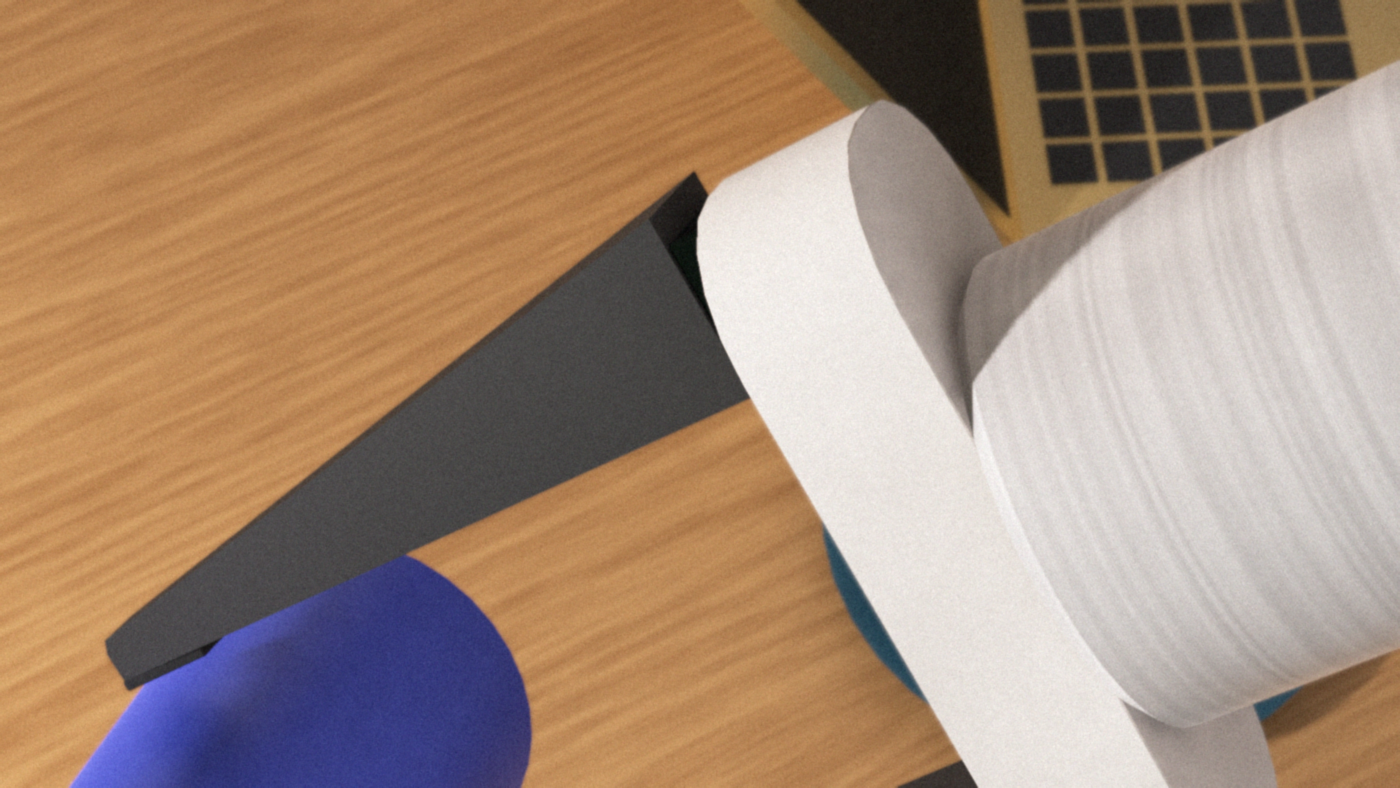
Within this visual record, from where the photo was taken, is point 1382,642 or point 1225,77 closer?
point 1382,642

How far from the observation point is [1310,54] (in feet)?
3.112

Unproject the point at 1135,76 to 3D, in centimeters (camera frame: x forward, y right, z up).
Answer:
(94.2, 14.9, 10.9)

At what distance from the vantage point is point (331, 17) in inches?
37.98

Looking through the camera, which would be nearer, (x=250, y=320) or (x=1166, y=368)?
(x=1166, y=368)

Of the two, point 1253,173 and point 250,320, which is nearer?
point 1253,173

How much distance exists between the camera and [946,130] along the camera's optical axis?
874 millimetres

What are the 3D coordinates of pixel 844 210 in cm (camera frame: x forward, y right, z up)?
(36.0, 1.9, 2.4)

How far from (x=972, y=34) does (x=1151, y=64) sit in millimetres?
65

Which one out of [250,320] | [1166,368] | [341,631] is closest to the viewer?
[1166,368]

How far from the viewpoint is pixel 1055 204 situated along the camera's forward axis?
3.005ft

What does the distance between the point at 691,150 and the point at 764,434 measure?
0.114 m

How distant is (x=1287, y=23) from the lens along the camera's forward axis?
0.955 metres

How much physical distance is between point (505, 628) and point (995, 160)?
0.740 feet

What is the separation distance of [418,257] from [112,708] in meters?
0.184

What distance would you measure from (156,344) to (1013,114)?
29.7cm

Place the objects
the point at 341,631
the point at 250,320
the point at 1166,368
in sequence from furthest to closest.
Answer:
1. the point at 250,320
2. the point at 341,631
3. the point at 1166,368

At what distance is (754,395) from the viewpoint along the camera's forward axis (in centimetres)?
36.7

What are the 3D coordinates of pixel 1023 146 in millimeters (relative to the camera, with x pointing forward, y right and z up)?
(928, 109, 84)

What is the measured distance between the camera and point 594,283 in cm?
38.4

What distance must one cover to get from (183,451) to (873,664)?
229 millimetres

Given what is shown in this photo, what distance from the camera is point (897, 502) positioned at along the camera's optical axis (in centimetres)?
36.7

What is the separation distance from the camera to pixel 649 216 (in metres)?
0.380
